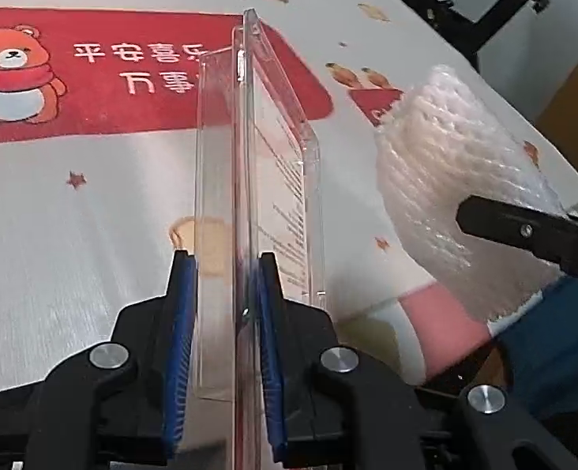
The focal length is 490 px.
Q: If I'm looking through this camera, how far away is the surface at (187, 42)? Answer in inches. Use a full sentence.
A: Measured from the camera, the surface at (187, 42) is 17.0 in away.
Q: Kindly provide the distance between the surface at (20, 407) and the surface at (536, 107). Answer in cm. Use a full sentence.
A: The distance of the surface at (20, 407) from the surface at (536, 107) is about 161.6 cm.
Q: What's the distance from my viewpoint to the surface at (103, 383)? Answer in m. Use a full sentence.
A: The surface at (103, 383) is at a depth of 0.075 m.
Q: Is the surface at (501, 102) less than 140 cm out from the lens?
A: yes
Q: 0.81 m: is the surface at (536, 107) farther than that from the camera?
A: yes
